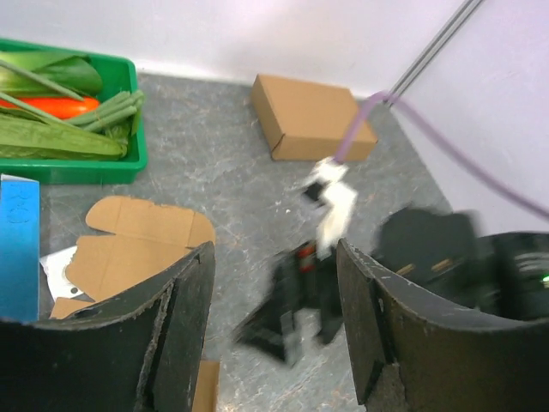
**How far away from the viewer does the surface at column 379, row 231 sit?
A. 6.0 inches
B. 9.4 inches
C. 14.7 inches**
B

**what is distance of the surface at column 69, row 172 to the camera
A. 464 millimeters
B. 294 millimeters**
A

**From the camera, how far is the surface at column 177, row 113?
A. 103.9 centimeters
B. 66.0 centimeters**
B

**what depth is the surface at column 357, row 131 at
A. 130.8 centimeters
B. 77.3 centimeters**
B

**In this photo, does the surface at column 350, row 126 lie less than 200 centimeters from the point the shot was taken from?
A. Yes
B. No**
A

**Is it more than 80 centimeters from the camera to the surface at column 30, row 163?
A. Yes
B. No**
B

